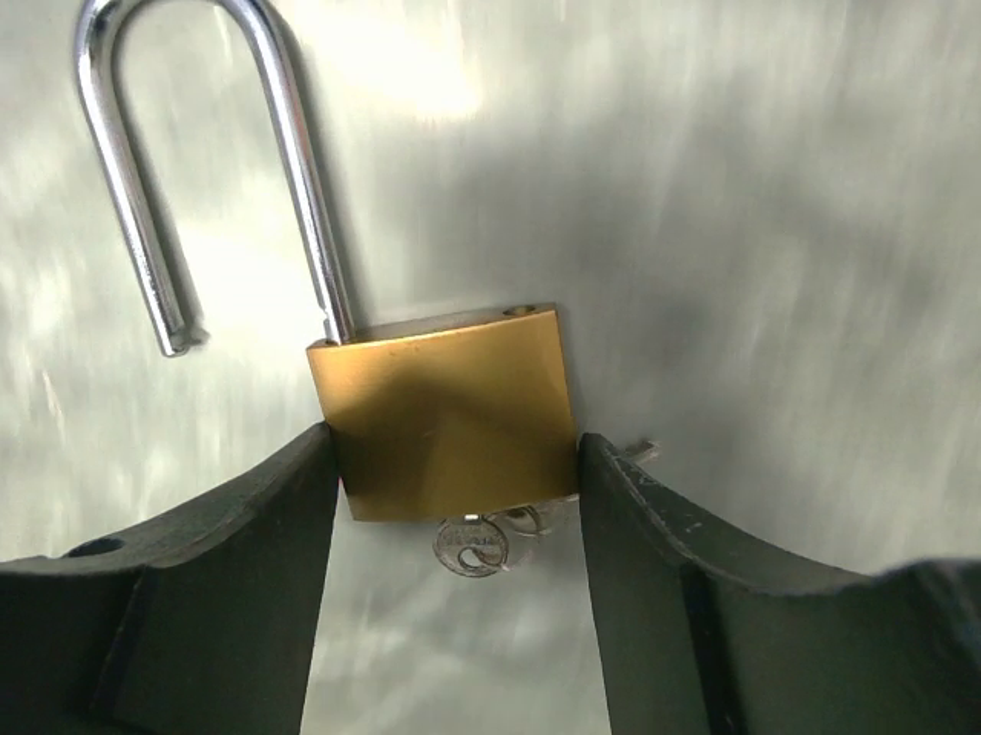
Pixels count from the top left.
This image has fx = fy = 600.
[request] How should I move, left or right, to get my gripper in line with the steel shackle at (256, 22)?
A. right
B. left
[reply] B.
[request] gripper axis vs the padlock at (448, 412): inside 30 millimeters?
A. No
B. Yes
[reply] B.
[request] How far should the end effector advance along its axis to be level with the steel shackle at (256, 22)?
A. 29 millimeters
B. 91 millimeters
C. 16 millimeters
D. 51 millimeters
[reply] D.
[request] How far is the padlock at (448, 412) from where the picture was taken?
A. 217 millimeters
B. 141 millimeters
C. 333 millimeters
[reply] B.
